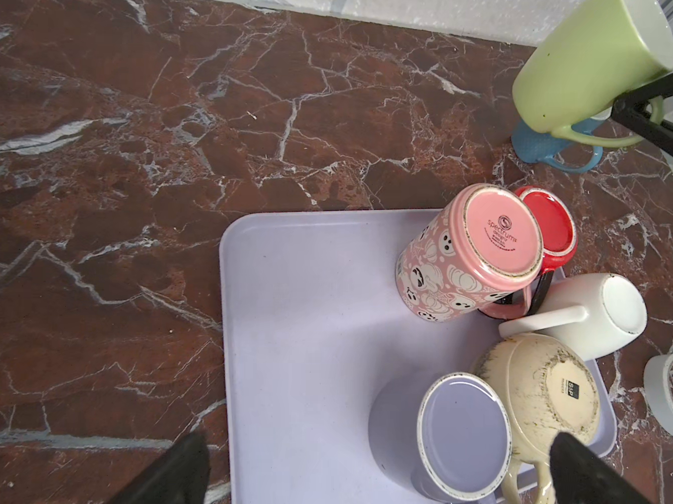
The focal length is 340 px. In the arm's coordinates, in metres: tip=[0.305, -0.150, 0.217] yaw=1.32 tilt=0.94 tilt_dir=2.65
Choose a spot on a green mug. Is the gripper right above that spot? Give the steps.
Green mug: pixel (607, 50)
Where the gripper would land: (297, 439)
Offset right in the picture ≈ 0.175 m
Offset up in the picture ≈ 0.241 m
Picture right, in the arm's axes = (cos(yaw), sin(yaw)) = (cos(1.32), sin(1.32)) = (0.248, 0.969)
Picture up, in the arm's axes = (-sin(yaw), cos(yaw)) = (-0.969, 0.248)
Move = offset right * picture right + offset up * picture up = 0.175 * (0.248, 0.969) + 0.241 * (-0.969, 0.248) = (-0.190, 0.229) m
Target = tip + move = (0.305, -0.150) + (-0.190, 0.229) = (0.115, 0.079) m
Length of the move = sqrt((-0.190)^2 + 0.229^2) = 0.298 m
Lined up (within 0.02 m)? 0.298 >= 0.02, so no
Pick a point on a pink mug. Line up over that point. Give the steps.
Pink mug: pixel (473, 257)
Where the gripper would land: (297, 439)
Offset right in the picture ≈ 0.100 m
Offset up in the picture ≈ 0.111 m
Picture right, in the arm's axes = (cos(yaw), sin(yaw)) = (cos(1.32), sin(1.32)) = (0.248, 0.969)
Picture up, in the arm's axes = (-sin(yaw), cos(yaw)) = (-0.969, 0.248)
Move = offset right * picture right + offset up * picture up = 0.100 * (0.248, 0.969) + 0.111 * (-0.969, 0.248) = (-0.083, 0.124) m
Target = tip + move = (0.305, -0.150) + (-0.083, 0.124) = (0.222, -0.026) m
Length of the move = sqrt((-0.083)^2 + 0.124^2) = 0.149 m
Lined up before moving (within 0.02 m)? 0.149 >= 0.02, so no
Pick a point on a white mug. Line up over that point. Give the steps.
White mug: pixel (590, 314)
Where the gripper would land: (297, 439)
Offset right in the picture ≈ 0.232 m
Offset up in the picture ≈ 0.091 m
Picture right, in the arm's axes = (cos(yaw), sin(yaw)) = (cos(1.32), sin(1.32)) = (0.248, 0.969)
Picture up, in the arm's axes = (-sin(yaw), cos(yaw)) = (-0.969, 0.248)
Move = offset right * picture right + offset up * picture up = 0.232 * (0.248, 0.969) + 0.091 * (-0.969, 0.248) = (-0.031, 0.247) m
Target = tip + move = (0.305, -0.150) + (-0.031, 0.247) = (0.274, 0.097) m
Length of the move = sqrt((-0.031)^2 + 0.247^2) = 0.249 m
Lined up before moving (within 0.02 m)? 0.249 >= 0.02, so no
